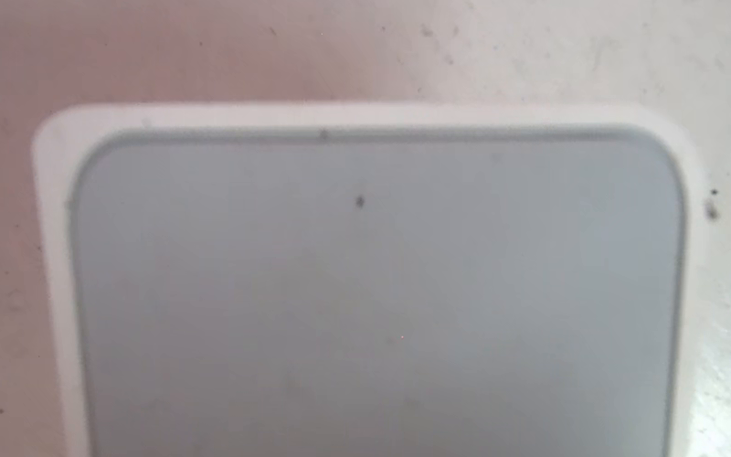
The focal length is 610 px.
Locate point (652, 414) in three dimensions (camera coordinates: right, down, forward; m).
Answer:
(0.033, 0.020, 0.067)

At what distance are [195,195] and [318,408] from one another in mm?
26

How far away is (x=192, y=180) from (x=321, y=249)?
0.050 ft

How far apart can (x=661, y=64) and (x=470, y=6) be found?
4.1cm

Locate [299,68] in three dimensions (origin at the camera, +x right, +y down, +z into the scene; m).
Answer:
(-0.013, -0.028, 0.124)

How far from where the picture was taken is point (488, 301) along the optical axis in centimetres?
6.7

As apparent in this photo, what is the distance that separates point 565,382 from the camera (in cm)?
6.7

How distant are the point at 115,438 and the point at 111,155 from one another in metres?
0.03

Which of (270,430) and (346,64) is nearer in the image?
(270,430)

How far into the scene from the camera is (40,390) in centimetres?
12.2

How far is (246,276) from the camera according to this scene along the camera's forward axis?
0.07 meters

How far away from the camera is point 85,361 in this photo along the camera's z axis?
68 millimetres

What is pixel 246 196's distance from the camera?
0.07 metres

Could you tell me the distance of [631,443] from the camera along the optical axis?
0.221 ft

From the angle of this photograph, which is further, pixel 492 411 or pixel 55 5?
pixel 55 5

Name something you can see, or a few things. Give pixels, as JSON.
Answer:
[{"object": "white switch", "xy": [371, 439]}]

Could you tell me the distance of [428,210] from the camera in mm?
67
